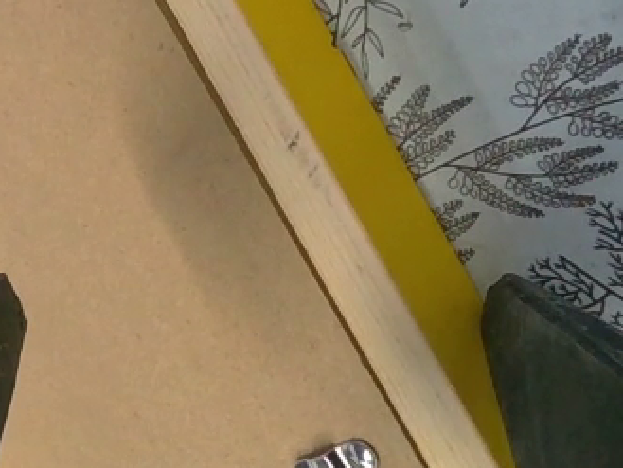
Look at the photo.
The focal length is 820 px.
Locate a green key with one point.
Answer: Can't see any green key.
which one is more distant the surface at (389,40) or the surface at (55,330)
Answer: surface at (55,330)
